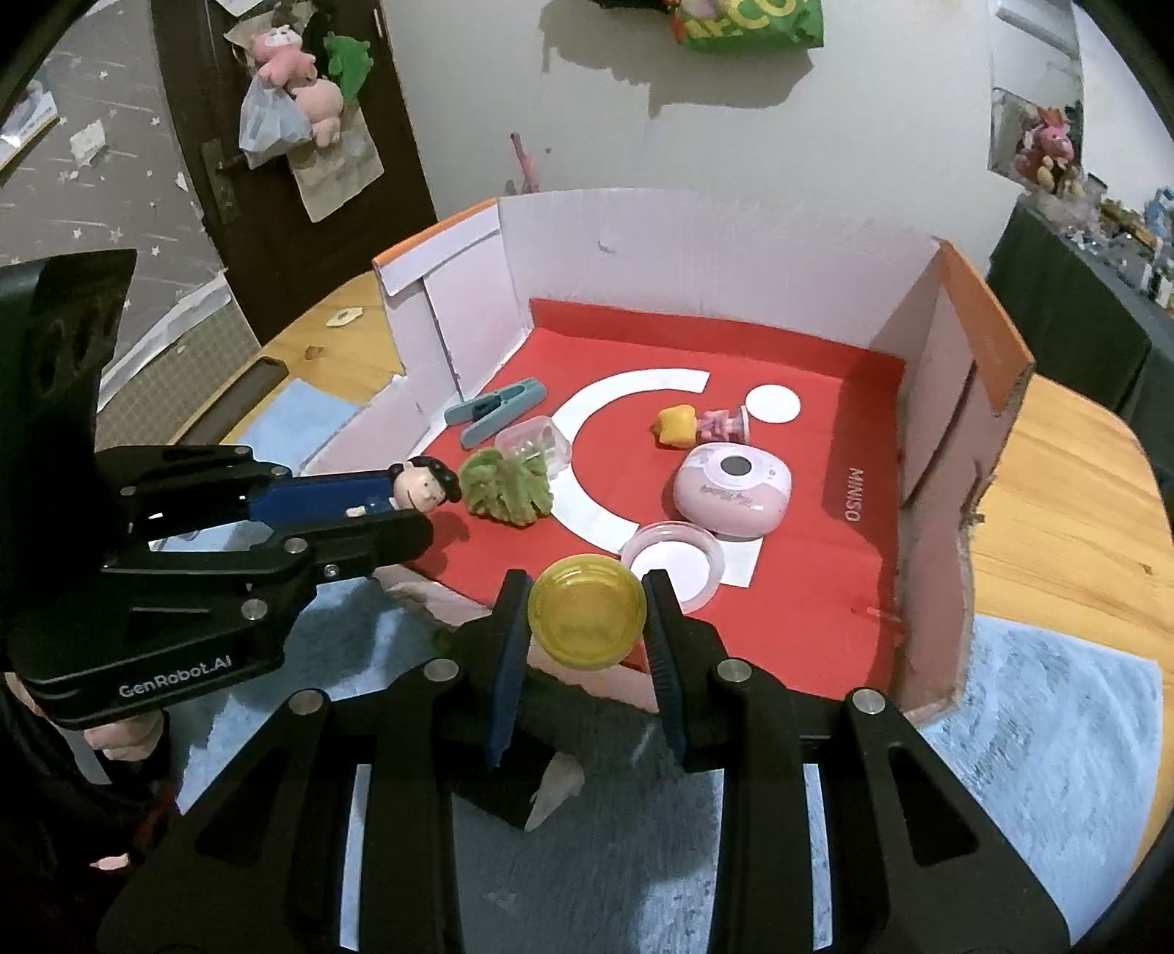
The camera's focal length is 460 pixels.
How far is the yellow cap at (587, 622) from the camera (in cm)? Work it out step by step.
Actual size ≈ 3.2 cm
Opposite edges: (587, 553), (587, 670)
Size in the image = 670 - 553 = 117 px
Distance from the camera = focal length · actual size / size in the image = 460 · 3.2 / 117 = 12.6 cm
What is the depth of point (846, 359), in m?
0.24
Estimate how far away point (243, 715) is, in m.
0.16
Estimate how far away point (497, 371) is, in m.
0.31
